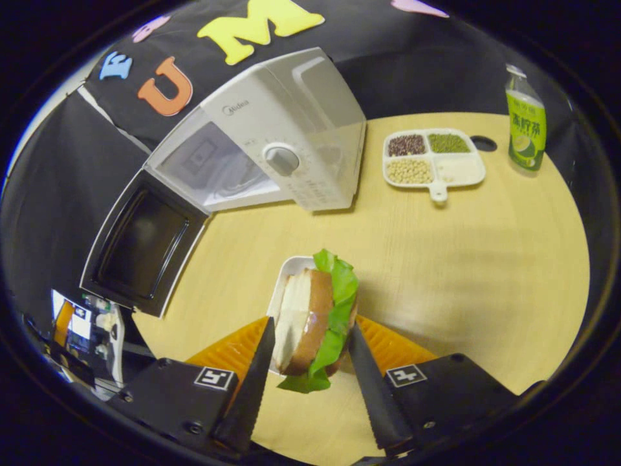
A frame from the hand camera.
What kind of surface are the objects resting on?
They are on a light wood-coloured table with a rounded edge.
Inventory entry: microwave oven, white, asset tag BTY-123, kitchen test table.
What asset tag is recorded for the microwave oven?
BTY-123
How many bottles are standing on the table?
One
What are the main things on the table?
A microwave, a sandwich on a white dish, a divided tray of beans and grains, and a green-labelled bottle
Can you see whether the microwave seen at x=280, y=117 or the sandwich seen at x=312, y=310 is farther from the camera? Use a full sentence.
Of the microwave seen at x=280, y=117 and the sandwich seen at x=312, y=310, the one farther from the camera is the microwave.
